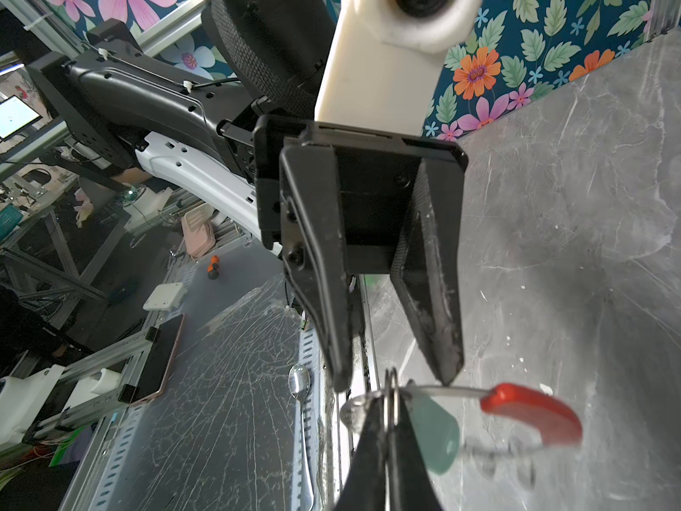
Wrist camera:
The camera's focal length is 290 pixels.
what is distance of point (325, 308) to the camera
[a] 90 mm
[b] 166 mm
[a] 90 mm
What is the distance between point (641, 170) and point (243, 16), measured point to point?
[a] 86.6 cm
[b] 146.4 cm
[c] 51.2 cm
[c] 51.2 cm
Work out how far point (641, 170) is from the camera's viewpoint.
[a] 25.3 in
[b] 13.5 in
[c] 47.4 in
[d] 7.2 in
[b] 13.5 in
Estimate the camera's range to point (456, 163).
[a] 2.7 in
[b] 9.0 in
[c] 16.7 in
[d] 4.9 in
[d] 4.9 in
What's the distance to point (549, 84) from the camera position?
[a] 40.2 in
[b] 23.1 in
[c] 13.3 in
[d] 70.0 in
[b] 23.1 in
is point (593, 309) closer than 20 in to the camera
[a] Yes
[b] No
[a] Yes
